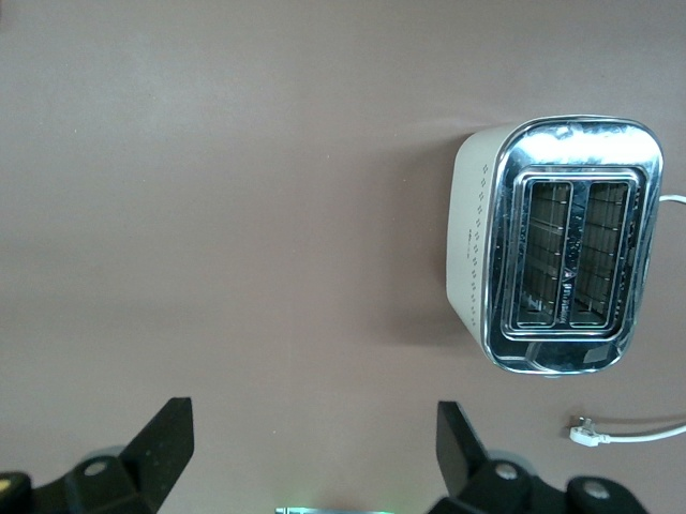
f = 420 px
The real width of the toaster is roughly 20.7 centimetres.
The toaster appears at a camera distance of 39.4 centimetres.
